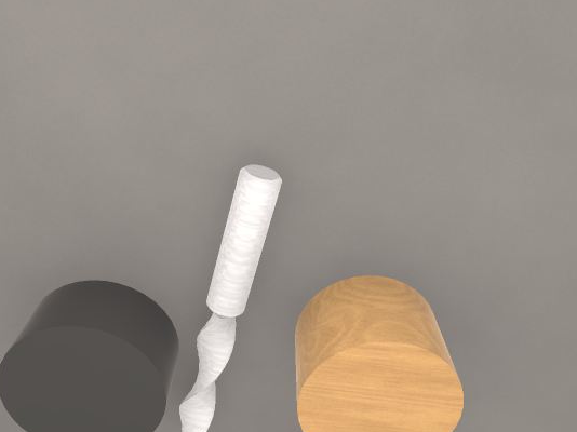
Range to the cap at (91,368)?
16.8 cm
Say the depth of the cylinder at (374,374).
15.9 cm
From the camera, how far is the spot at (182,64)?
15.4 cm
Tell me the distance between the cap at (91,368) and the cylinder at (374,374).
8.1 cm
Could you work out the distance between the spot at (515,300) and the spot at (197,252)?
10.3 cm
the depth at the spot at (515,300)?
18.8 cm
